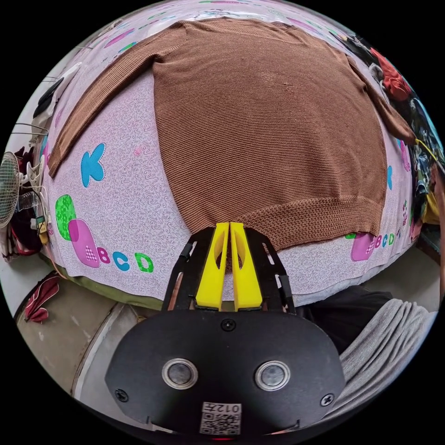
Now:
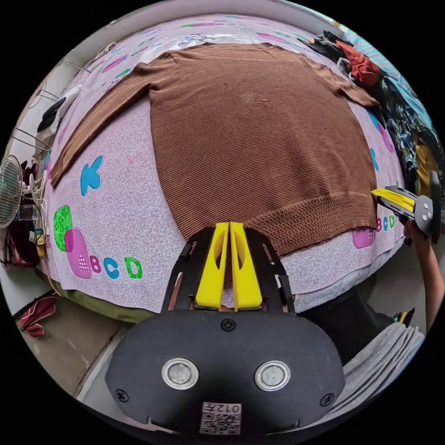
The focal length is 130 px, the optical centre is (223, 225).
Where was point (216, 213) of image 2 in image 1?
[221, 202]
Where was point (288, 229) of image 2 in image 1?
[291, 224]
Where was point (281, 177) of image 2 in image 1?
[293, 171]
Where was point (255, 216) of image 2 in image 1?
[260, 208]
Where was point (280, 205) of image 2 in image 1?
[288, 200]
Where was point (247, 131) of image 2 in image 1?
[263, 115]
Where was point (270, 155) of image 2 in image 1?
[284, 144]
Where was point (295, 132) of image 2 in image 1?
[315, 125]
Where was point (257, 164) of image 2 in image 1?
[270, 153]
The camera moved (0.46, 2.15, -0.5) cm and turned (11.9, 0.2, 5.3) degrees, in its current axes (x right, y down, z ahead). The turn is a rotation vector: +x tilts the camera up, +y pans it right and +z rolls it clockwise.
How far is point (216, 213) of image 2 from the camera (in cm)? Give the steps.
Match in image 1: (221, 202)
Lens distortion: small
Without the rotation = (221, 202) rotated by (-11.9, -0.2, -5.3) degrees = (220, 229)
Parallax in y = 229 - 213 = 16 px
Pixels from centre = 229 - 225 = 4 px
Depth = (focal length * move down - pixels from centre * move ahead) / parallax = (130 * 2.15 - 4 * (-0.5)) / 16 = (279.5 - (-2)) / 16 = 281.5 / 16 = 17.6 cm
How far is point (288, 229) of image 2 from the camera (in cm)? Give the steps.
Match in image 1: (291, 224)
Lens distortion: too large to triangulate
Estimated depth ~ 18.4 cm
